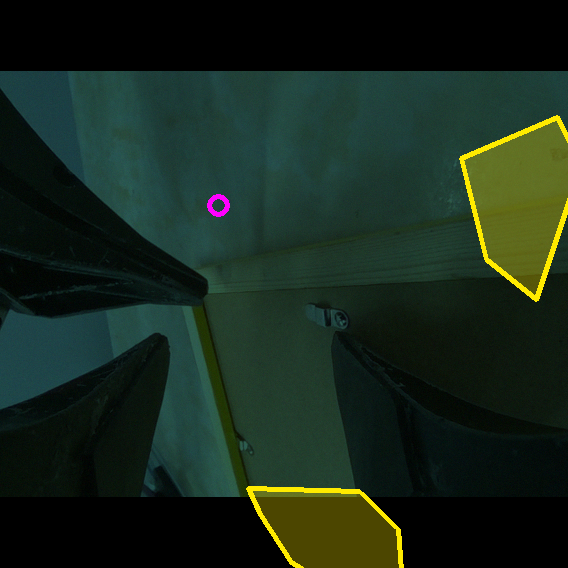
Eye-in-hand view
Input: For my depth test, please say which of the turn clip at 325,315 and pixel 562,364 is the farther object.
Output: The turn clip at 325,315
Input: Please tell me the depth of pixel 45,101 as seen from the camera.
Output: ~420 mm
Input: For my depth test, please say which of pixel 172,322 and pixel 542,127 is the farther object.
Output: Pixel 172,322
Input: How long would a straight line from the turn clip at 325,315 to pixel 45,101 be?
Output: ~451 mm
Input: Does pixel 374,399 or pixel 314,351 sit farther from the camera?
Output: Pixel 314,351
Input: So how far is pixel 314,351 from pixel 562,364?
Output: ~90 mm
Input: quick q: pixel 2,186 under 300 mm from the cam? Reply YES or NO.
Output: YES
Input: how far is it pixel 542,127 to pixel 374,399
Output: ~78 mm
